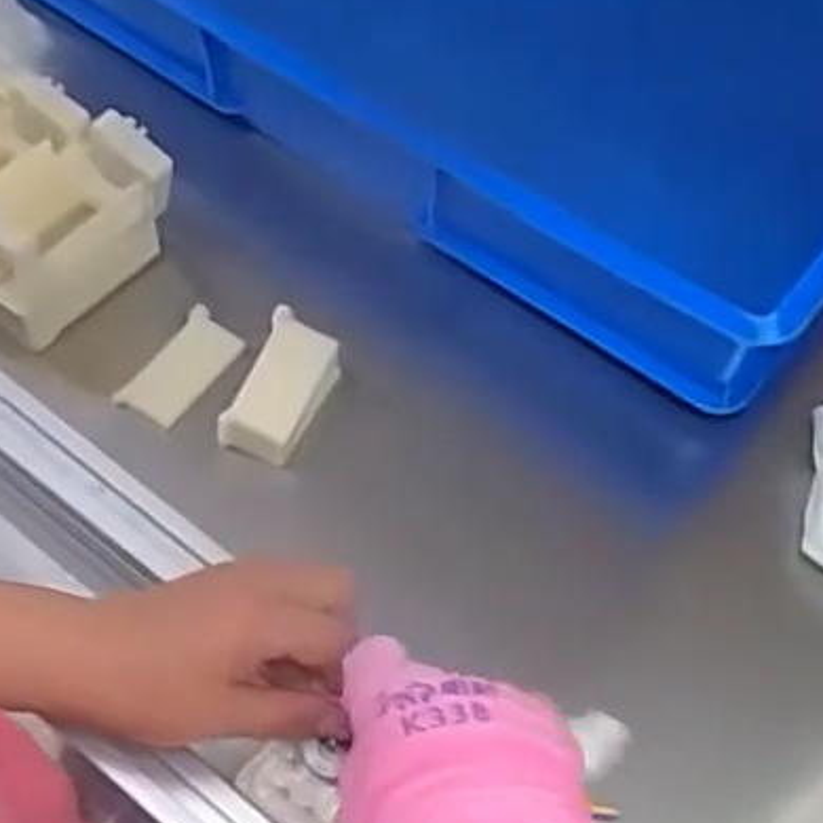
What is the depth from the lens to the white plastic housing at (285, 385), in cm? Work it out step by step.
Edges: (313, 328), (248, 455)
Actual size parallel to the image plane ≈ 7.9 cm
Size in the image = √((313 - 248)² + (455 - 328)²) = 143 px
Focal length ≈ 1230 px
Distance = focal length × actual size / size in the image = 1230 × 7.9 / 143 = 68.0 cm
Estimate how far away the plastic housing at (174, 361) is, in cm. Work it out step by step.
Edges: (206, 307), (117, 404)
Actual size parallel to the image plane ≈ 7.6 cm
Size in the image = √((206 - 117)² + (404 - 307)²) = 132 px
Distance = focal length × actual size / size in the image = 1230 × 7.6 / 132 = 70.8 cm
